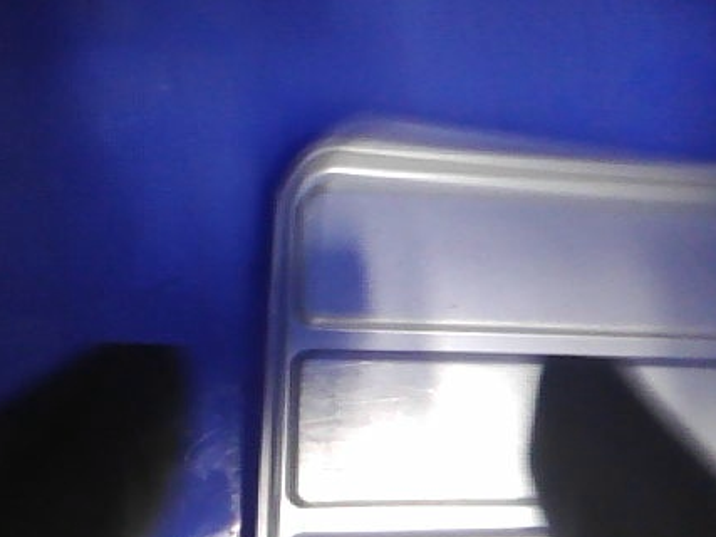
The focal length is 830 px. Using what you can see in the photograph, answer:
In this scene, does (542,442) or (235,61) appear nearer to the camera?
(542,442)

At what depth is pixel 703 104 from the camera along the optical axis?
0.242m

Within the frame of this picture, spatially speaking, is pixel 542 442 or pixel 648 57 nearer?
pixel 542 442

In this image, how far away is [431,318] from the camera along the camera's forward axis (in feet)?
0.674

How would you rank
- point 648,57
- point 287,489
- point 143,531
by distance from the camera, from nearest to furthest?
point 143,531 → point 287,489 → point 648,57

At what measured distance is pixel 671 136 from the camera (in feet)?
0.778

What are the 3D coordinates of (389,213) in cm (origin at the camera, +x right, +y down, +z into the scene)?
(0.8, -1.4, 20.9)

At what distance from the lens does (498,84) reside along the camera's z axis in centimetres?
23.1

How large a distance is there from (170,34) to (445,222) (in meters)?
0.089

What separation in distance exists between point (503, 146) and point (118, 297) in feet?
0.353

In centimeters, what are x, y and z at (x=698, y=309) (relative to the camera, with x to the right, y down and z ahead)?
(8.9, 1.1, 22.1)

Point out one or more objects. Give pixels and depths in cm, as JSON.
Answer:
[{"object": "silver tray", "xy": [477, 427], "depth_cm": 20.2}]

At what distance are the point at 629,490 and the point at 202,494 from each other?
0.424 ft

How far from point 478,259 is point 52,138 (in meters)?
0.113

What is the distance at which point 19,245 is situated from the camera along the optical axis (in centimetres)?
20.2

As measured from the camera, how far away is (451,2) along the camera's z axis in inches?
9.20

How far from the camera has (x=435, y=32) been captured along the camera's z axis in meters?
0.231

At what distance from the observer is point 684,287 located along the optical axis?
0.727 feet
